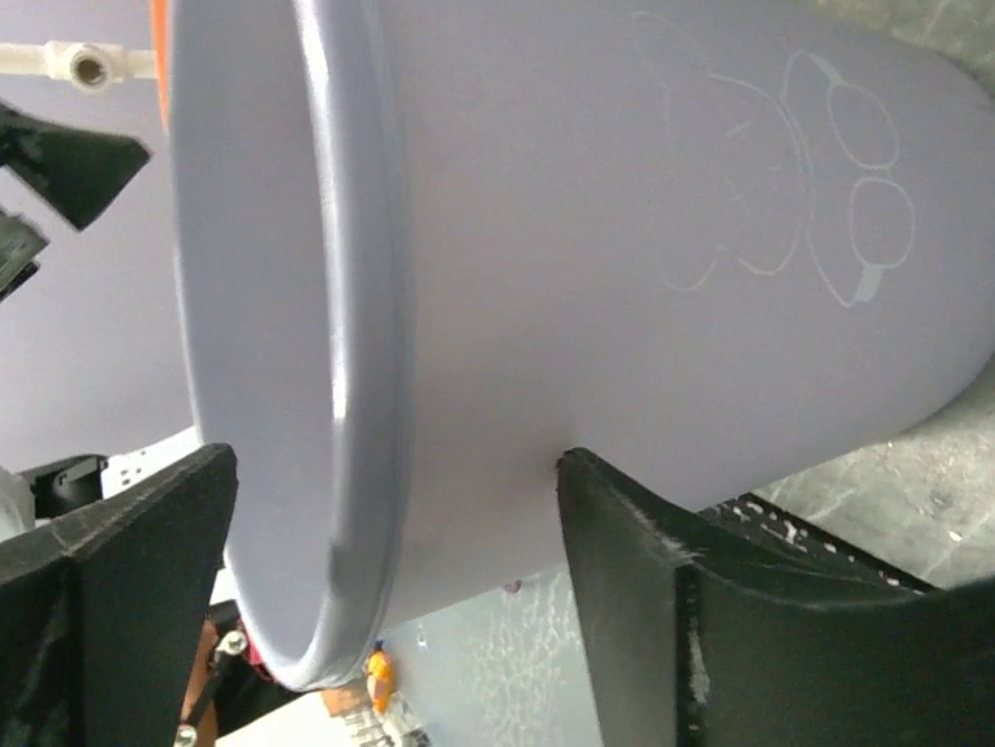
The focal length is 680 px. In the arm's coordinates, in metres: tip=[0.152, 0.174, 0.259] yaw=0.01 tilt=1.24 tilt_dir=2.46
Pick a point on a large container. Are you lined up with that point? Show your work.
Large container: at (628, 229)
Going straight down, the gripper lands at: (896, 379)
Error right in the image: about 0.020 m (measured in the arm's xy plane; from this camera angle, the point appears left of the landing spot)
Error up in the image: about 0.049 m
Image right, in the arm's axes = (cos(yaw), sin(yaw)) = (cos(0.01), sin(0.01)) = (1.000, 0.010)
Image up, in the arm's axes = (-sin(yaw), cos(yaw)) = (-0.010, 1.000)
Move = error right * image right + error up * image up = 0.020 * (1.000, 0.010) + 0.049 * (-0.010, 1.000) = (0.020, 0.049) m
New position = tip + move = (0.152, 0.174) + (0.020, 0.049) = (0.172, 0.223) m
Distance to move = sqrt(0.020^2 + 0.049^2) = 0.053 m
Lined up (within 0.02 m)? 0.053 >= 0.02, so no
